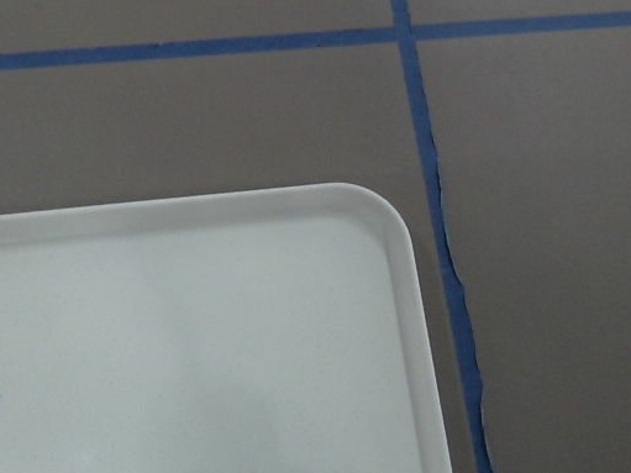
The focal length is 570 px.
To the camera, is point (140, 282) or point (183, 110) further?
point (183, 110)

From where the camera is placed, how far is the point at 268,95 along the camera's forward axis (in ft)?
1.002

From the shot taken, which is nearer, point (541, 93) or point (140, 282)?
point (140, 282)

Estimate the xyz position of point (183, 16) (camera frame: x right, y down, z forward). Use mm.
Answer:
(-71, -119, 318)

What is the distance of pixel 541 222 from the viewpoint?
11.35 inches

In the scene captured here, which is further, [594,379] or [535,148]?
[535,148]

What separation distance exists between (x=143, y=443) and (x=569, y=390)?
196 mm

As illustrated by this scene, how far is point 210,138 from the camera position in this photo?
297 millimetres

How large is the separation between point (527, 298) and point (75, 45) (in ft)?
0.877

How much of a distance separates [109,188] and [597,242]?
0.246m

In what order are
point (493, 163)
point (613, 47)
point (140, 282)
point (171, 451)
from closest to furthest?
point (171, 451)
point (140, 282)
point (493, 163)
point (613, 47)

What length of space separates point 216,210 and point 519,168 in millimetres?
157

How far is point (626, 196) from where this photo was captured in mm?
293

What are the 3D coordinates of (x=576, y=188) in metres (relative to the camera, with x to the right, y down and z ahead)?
(0.136, -0.025, 0.294)

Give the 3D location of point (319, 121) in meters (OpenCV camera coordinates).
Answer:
(0.002, -0.060, 0.302)

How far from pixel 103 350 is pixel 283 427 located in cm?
8.9

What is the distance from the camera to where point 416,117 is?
0.304 m

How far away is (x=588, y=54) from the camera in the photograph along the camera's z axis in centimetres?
31.8

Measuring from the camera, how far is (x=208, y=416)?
0.844 ft

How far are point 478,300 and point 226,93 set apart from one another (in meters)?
0.167

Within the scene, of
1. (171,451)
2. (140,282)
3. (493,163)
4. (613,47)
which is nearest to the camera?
(171,451)

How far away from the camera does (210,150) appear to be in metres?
0.296

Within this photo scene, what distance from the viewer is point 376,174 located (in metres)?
0.294
